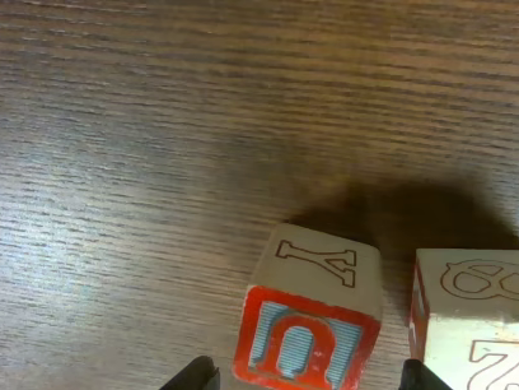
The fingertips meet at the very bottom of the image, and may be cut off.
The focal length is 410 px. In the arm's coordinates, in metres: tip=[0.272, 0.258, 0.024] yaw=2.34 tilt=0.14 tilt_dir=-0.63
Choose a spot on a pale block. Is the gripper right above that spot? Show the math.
Pale block: pixel (313, 301)
Going straight down, the gripper lands at: (304, 378)
Offset right in the image ≈ 0.002 m
Offset up in the image ≈ 0.019 m
Image right, in the arm's axes = (cos(yaw), sin(yaw)) = (cos(2.34), sin(2.34)) = (-0.696, 0.718)
Image up, in the arm's axes = (-sin(yaw), cos(yaw)) = (-0.718, -0.696)
Move = offset right * image right + offset up * image up = 0.002 * (-0.696, 0.718) + 0.019 * (-0.718, -0.696) = (-0.015, -0.012) m
Target = tip + move = (0.272, 0.258) + (-0.015, -0.012) = (0.257, 0.246) m
Length of the move = sqrt((-0.015)^2 + (-0.012)^2) = 0.019 m
Lined up (within 0.02 m)? 0.019 < 0.02, so yes
